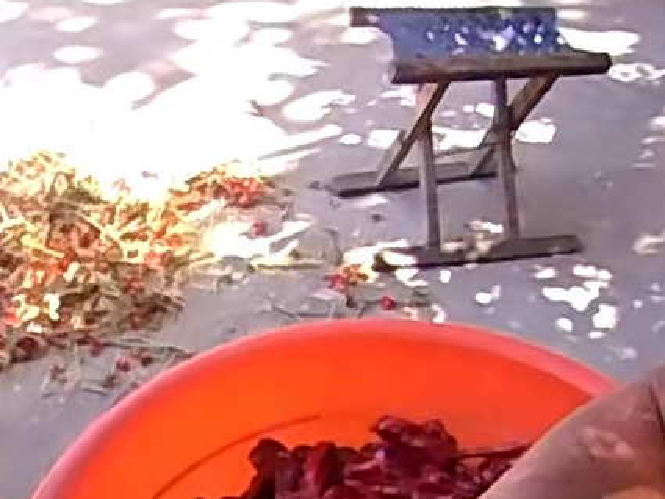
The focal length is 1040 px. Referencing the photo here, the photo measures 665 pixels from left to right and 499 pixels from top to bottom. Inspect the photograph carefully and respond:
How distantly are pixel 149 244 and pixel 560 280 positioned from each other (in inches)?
24.03

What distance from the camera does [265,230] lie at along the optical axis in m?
1.62

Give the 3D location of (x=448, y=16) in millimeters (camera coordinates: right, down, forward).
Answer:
(166, -334, 1494)

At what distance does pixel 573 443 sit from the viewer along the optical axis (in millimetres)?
393

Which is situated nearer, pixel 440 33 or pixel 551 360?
pixel 551 360

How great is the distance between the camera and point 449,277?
1496 millimetres

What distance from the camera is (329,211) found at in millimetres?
1671

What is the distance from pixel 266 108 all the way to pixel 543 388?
1083 millimetres

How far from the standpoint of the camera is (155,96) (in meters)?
2.03

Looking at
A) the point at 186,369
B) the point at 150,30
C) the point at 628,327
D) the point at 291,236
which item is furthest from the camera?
the point at 150,30

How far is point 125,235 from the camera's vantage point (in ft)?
5.20

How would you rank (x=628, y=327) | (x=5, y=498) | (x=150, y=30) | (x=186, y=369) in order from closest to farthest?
1. (x=186, y=369)
2. (x=5, y=498)
3. (x=628, y=327)
4. (x=150, y=30)

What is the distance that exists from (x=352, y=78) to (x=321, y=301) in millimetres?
693

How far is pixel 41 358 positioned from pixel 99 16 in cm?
118.6

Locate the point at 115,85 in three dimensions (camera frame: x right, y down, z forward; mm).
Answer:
(-416, -315, 2027)

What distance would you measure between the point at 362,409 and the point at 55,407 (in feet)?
1.46

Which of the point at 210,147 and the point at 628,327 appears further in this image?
the point at 210,147

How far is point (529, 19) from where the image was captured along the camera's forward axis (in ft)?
4.99

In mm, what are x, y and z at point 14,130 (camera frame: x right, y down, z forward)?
(-581, -218, 1944)

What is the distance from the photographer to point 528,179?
1.81 m

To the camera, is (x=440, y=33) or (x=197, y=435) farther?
(x=440, y=33)

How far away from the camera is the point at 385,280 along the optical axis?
149.8cm

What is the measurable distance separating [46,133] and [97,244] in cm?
44.5
